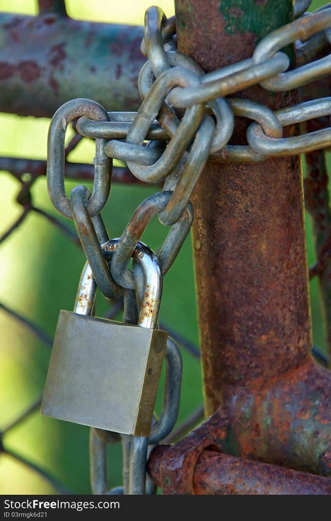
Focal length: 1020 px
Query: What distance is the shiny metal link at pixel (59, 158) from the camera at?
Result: 39 cm
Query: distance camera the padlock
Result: 41 cm
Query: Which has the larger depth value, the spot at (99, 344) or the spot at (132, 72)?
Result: the spot at (132, 72)
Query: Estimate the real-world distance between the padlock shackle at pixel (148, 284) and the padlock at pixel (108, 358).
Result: 4 cm
